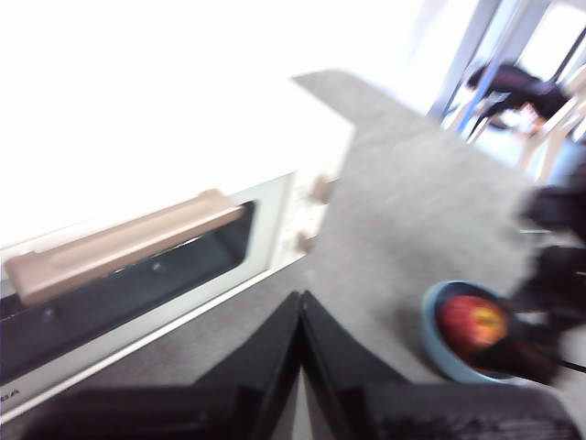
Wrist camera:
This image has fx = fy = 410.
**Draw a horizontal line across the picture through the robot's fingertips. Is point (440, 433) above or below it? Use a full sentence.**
Point (440, 433) appears below the robot's fingertips in the picture.

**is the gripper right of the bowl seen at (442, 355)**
no

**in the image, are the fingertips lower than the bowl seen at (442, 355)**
No.

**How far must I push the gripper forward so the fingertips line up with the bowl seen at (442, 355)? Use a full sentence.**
Along where the gripper points, the separation between its tips and the bowl seen at (442, 355) is 0.242 metres.

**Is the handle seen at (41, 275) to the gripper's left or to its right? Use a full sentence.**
To line up with the handle seen at (41, 275), the gripper must shift left.

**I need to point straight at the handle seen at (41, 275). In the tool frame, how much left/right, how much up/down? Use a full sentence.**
The in-plane displacement from the gripper axis to the handle seen at (41, 275) amounts to 0.134 metres left and 0.031 metres down.

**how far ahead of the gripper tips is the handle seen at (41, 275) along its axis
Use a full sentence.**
Counting only the direction the gripper points, the handle seen at (41, 275) is ahead of the jaw tips by 0.078 metres.

